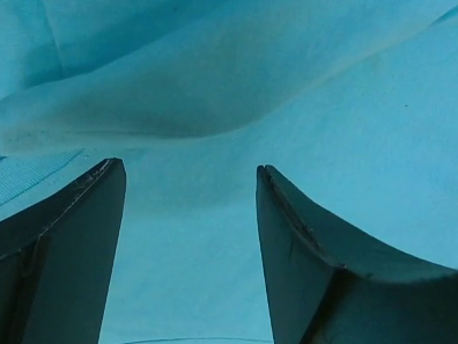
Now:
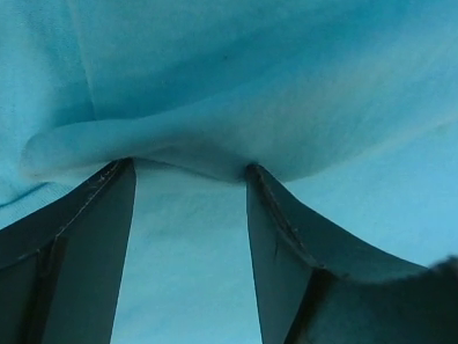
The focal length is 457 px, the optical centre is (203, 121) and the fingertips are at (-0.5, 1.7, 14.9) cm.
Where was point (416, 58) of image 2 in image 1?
out of view
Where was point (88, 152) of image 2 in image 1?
[59, 105]
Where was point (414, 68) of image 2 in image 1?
[340, 6]
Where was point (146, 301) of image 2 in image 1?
[125, 259]
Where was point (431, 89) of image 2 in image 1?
[358, 22]
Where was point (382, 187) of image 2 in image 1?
[330, 127]
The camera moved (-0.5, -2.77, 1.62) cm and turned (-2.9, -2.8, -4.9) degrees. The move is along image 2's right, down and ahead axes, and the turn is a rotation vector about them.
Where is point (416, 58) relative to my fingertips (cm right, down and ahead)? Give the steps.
Match in image 1: out of view, so can't triangulate
Depth by eye ≈ 13.7 cm
Right of the camera = (x − centre x) × depth ÷ focal length = (416 − 203) × 13.7 ÷ 457 = 6.4 cm
Down from the camera = (y − centre y) × depth ÷ focal length = (58 − 121) × 13.7 ÷ 457 = -1.9 cm
Offset = (right, down, depth) − fingertips = (6.4, -1.9, 13.7) − (-0.5, 1.7, 14.9) = (6.9, -3.6, -1.2) cm
Between the fingers? no
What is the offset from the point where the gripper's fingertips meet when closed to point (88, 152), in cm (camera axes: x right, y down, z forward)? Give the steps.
Match in image 1: (59, 105)
Lens distortion: small
Without the rotation = (59, 105) rotated by (2.9, 2.8, 4.9) degrees = (86, 71)
Shift in y = 71 − 152 = -81 px
Pixels from centre = 71 − 121 = -50 px
Depth = (focal length × move down − pixels from centre × move ahead) ÷ shift = (457 × (-2.77) − (-50) × 1.62) ÷ (-81) = (-1265.89 − (-81)) ÷ (-81) = -1184.89 ÷ (-81) = 14.6 cm
Right of the camera = (x − centre x) × depth ÷ focal length = (88 − 203) × 14.6 ÷ 457 = -3.7 cm
Down from the camera = (y − centre y) × depth ÷ focal length = (152 − 121) × 14.6 ÷ 457 = 1.0 cm
Offset = (right, down, depth) − fingertips = (-3.7, 1.0, 14.6) − (-0.5, 1.7, 14.9) = (-3.2, -0.7, -0.3) cm
Between the fingers? maybe
